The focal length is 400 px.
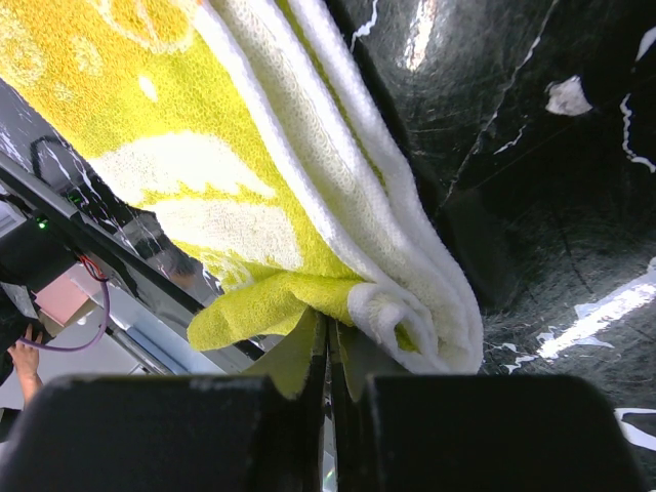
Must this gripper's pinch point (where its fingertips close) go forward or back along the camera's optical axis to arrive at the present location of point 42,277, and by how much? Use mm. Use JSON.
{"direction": "forward", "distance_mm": 247}

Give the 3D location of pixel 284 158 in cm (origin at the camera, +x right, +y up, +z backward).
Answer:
(-1.1, 2.2, -9.5)

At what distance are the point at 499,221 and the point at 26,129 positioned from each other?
31.1cm

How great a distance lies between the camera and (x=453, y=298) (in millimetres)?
102

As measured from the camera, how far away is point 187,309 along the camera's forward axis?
0.348 metres

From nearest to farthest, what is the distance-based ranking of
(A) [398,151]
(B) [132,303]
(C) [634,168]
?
(C) [634,168]
(A) [398,151]
(B) [132,303]

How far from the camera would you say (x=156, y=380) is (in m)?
0.034

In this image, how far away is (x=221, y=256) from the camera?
15.9cm

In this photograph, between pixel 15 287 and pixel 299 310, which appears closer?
pixel 299 310

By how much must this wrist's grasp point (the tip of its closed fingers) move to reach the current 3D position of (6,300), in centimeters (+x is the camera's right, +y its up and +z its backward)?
(-30.7, -2.8, -22.7)

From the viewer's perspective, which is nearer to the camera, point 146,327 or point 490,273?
point 490,273

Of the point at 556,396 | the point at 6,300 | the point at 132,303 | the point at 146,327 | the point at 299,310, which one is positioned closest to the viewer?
the point at 556,396

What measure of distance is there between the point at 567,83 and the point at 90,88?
0.137 m

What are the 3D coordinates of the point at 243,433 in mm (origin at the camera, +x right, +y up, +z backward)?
(-7, -14, -31)

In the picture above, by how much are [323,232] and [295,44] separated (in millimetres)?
43

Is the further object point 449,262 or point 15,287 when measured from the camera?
point 15,287

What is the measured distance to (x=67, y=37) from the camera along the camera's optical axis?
0.117 m

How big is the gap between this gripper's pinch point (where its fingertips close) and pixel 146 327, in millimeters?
575

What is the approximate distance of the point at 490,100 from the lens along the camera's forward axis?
0.072 metres

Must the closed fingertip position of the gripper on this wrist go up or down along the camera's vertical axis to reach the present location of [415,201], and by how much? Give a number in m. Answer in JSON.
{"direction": "up", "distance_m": 0.031}

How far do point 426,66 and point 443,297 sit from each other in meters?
0.055

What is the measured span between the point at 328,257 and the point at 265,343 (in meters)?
0.182

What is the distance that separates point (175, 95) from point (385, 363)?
8.8cm

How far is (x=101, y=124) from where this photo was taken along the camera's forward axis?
141mm

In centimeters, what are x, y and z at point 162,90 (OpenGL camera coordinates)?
(-4.7, 4.4, -11.0)

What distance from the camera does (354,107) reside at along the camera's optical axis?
0.282ft

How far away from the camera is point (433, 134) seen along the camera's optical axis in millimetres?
84
